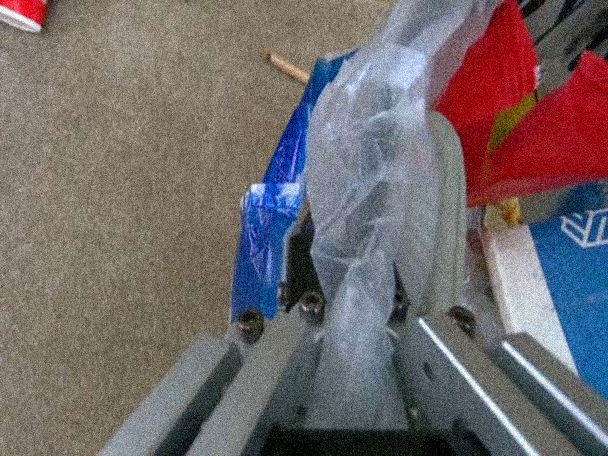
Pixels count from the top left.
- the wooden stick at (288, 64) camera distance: 456 millimeters
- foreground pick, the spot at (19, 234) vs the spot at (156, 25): The spot at (19, 234)
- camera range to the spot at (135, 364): 318 millimeters
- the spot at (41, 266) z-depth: 333 millimeters
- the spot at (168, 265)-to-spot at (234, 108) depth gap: 76 millimeters
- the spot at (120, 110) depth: 407 millimeters
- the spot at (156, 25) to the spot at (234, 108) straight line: 161 millimeters
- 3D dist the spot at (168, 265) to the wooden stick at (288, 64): 272 millimeters
